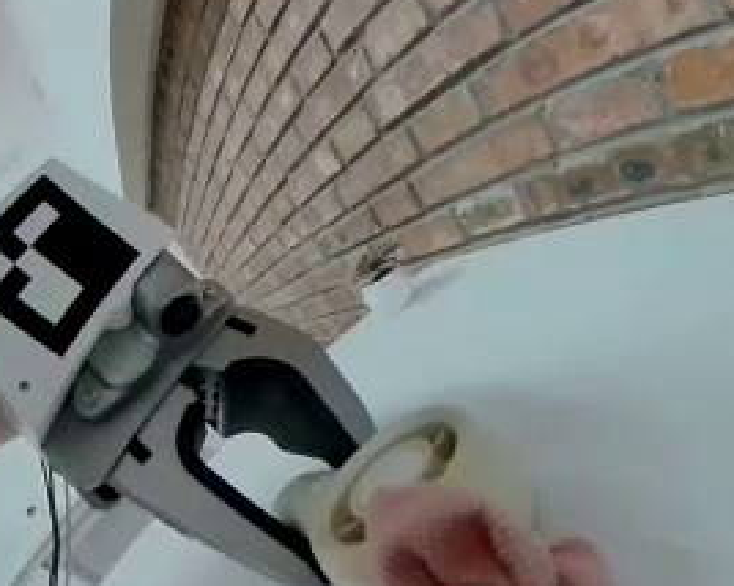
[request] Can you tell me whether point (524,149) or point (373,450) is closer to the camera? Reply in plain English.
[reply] Point (373,450) is closest.
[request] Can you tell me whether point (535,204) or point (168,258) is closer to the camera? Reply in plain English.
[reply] Point (168,258) is closest.
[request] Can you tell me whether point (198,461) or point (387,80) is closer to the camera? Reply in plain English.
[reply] Point (198,461) is closest.
